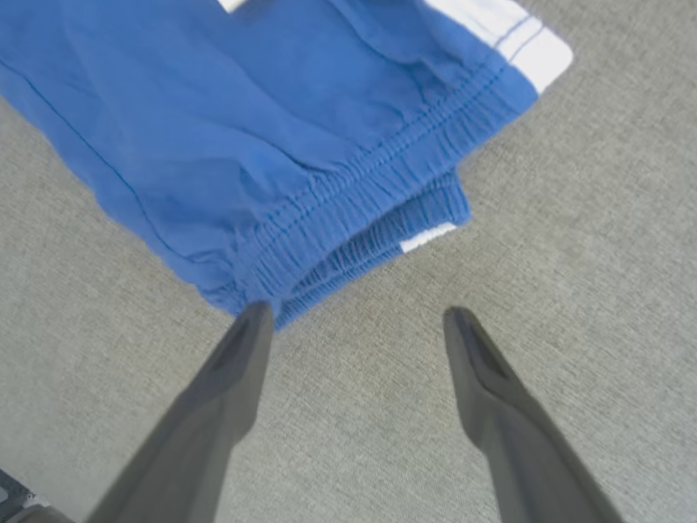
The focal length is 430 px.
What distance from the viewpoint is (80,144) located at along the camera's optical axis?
6.22 inches

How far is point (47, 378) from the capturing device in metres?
0.19

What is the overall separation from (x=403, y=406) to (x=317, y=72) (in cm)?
12.4

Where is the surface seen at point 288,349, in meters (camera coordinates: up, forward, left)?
(-0.035, 0.170, 0.024)

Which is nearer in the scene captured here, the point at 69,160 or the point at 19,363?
the point at 69,160

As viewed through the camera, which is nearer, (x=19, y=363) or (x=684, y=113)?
(x=684, y=113)

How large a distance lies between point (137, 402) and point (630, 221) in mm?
208

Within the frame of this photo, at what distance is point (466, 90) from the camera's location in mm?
119

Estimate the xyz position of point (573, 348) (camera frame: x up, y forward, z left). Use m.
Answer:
(-0.032, 0.159, -0.083)

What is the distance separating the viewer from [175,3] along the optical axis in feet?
0.47

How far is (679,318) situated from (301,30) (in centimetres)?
16.4

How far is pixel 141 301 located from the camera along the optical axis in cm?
17.5

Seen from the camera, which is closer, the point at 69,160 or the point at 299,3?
the point at 299,3

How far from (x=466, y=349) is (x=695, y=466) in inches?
5.57

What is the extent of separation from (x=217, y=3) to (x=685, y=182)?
6.69 inches

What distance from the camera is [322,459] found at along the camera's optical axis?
0.18 m

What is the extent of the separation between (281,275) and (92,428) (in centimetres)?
13.9

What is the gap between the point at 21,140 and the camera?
0.17 m

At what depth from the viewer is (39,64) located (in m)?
0.16

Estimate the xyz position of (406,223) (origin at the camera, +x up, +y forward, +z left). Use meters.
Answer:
(0.012, 0.142, -0.019)

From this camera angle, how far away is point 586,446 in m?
0.16

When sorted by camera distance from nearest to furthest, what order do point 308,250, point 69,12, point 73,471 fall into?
point 308,250 < point 69,12 < point 73,471

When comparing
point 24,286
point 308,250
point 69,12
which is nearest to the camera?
point 308,250
